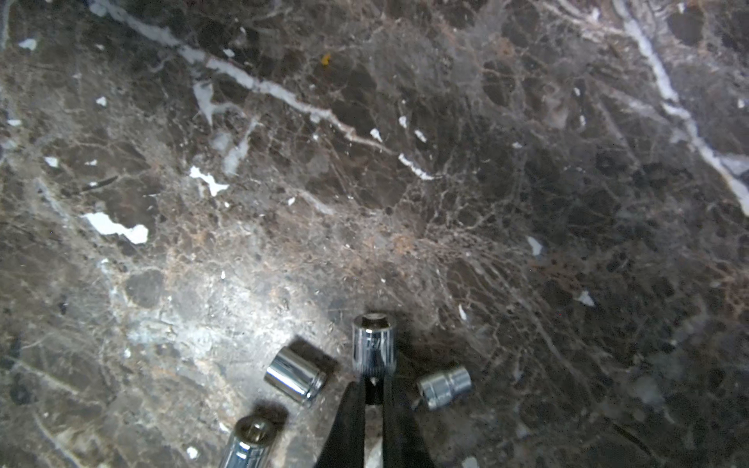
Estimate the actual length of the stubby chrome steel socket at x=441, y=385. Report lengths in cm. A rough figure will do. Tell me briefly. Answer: Lengthwise, the stubby chrome steel socket at x=441, y=385 comes in at around 2 centimetres.
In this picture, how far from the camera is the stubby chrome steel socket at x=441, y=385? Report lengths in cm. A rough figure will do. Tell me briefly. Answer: The stubby chrome steel socket at x=441, y=385 has a depth from the camera of 10 centimetres.
